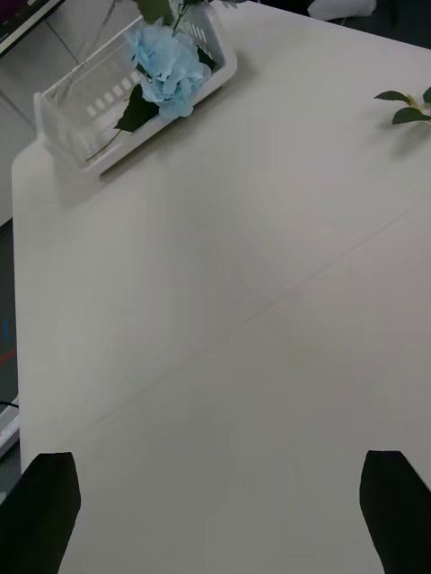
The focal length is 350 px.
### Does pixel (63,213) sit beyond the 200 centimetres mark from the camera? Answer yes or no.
No.

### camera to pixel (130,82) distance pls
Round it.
81 centimetres.

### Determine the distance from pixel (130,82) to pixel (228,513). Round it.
87 centimetres.

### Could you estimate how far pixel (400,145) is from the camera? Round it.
41 centimetres.

